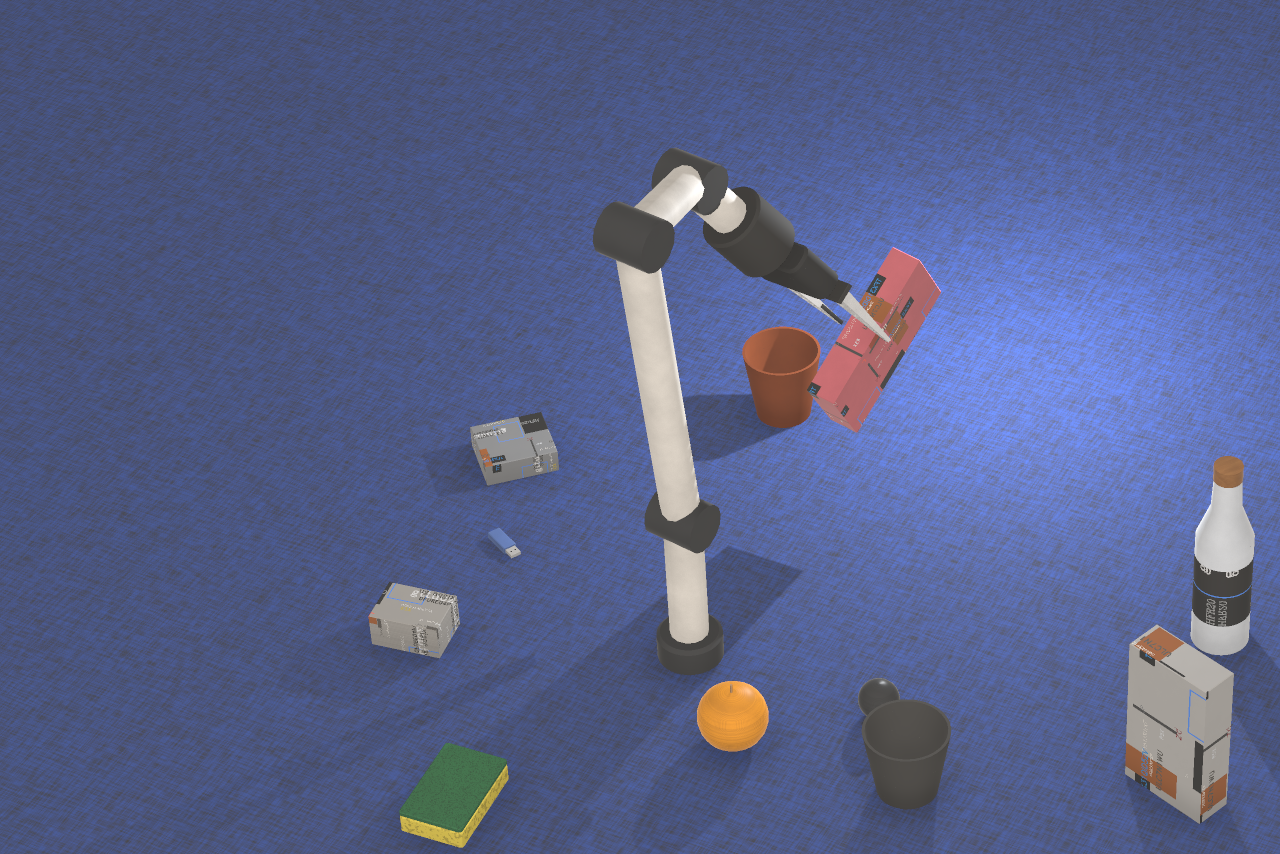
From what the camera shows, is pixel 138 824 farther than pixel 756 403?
No

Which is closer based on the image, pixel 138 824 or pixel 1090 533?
pixel 138 824

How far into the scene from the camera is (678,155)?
12.881 ft

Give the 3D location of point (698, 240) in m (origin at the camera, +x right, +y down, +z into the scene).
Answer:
(0.069, -0.221, 4.647)

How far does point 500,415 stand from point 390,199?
448 mm

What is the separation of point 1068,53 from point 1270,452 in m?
0.806

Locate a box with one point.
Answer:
[414, 620]

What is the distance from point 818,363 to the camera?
4.338 m

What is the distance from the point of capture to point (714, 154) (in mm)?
4780

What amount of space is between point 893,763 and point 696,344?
798mm

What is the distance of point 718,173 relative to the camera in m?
3.918

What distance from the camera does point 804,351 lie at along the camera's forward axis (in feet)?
14.342

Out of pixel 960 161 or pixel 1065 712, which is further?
pixel 960 161

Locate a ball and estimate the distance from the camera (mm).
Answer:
(876, 694), 3971 mm

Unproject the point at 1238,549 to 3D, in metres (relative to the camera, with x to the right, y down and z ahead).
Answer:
(0.605, 0.124, 3.957)

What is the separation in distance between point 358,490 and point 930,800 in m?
0.794

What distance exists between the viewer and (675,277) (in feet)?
15.070

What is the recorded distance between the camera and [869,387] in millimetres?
4158

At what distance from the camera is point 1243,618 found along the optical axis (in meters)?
4.023
